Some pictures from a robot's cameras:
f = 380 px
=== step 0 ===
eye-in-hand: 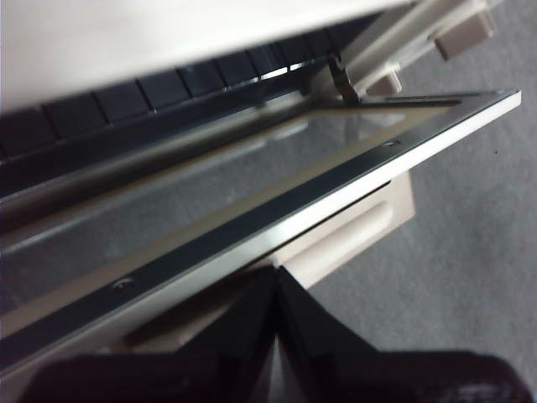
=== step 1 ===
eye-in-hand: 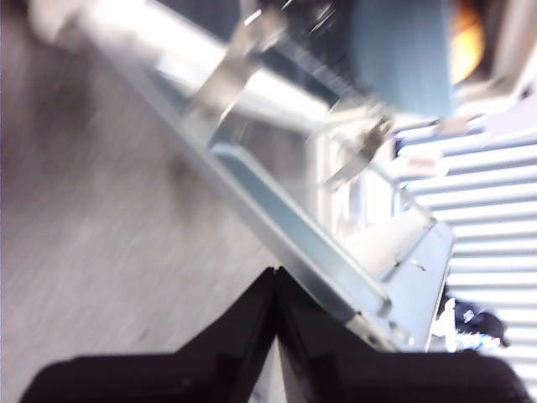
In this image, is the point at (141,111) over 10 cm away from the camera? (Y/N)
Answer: Y.
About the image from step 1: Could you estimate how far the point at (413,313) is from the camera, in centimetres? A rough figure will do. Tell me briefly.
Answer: Roughly 14 cm from the viewpoint.
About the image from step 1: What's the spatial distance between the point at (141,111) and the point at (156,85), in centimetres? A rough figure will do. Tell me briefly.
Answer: Around 9 cm, point to point.
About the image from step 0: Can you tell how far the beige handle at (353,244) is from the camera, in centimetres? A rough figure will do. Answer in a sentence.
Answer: Its depth is about 15 cm.
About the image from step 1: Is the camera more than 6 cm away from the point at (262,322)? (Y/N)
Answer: Y.
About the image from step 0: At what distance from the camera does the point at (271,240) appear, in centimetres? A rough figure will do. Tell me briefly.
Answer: 12 cm from the camera.
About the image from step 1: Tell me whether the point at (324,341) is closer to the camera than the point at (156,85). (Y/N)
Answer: Y.
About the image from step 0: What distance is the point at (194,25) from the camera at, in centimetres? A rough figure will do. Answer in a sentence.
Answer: I'd estimate 12 cm.
